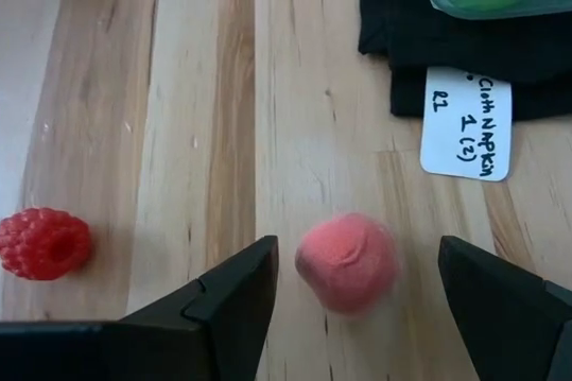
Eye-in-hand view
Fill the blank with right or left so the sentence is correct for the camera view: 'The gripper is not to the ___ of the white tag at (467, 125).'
right
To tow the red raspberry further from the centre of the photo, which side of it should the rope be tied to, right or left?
left
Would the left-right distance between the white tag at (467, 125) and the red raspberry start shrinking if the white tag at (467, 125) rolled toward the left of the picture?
yes
